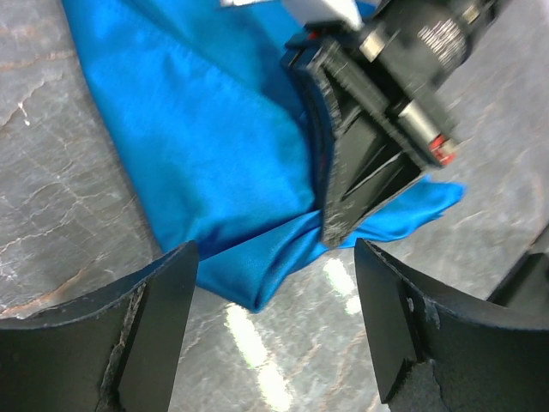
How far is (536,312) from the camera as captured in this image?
345mm

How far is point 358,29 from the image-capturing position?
154mm

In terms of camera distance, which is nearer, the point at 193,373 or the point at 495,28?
the point at 193,373

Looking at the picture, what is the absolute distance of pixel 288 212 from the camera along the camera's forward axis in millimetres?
215

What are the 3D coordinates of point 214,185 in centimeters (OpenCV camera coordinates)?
(-3.8, -1.3, 19.5)

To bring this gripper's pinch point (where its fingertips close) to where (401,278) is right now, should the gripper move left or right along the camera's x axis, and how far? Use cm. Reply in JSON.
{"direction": "right", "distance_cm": 3.7}

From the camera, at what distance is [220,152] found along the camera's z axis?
0.202 meters

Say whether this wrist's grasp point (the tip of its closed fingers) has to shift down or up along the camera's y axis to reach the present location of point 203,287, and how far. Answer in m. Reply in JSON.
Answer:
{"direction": "down", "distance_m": 0.025}

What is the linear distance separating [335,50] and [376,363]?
0.136 m

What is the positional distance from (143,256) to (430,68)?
18.0 cm

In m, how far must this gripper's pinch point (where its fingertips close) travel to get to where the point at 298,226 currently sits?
0.062

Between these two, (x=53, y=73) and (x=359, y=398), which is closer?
(x=53, y=73)

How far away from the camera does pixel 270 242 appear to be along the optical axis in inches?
7.78

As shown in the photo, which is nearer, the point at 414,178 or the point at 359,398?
the point at 414,178

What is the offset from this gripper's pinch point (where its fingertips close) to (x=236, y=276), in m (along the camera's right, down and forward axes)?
(-0.022, 0.019, 0.033)

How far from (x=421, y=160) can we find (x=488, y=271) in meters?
0.195

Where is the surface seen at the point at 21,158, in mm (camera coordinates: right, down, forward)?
(-127, -24, 164)

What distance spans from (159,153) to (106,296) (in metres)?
0.116

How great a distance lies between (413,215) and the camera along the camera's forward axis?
0.261 meters

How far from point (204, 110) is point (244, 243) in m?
0.083

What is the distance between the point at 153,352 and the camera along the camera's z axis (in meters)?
0.097

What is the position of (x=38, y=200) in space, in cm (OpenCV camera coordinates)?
(-11.9, -0.3, 16.4)

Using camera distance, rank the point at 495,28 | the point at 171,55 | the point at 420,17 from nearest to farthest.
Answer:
the point at 420,17 < the point at 171,55 < the point at 495,28

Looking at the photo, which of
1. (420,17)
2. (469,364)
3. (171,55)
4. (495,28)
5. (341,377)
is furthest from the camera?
(495,28)

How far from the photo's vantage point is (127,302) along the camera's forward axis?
0.082 m

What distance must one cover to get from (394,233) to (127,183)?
7.49 inches

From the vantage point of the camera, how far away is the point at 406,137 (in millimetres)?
188
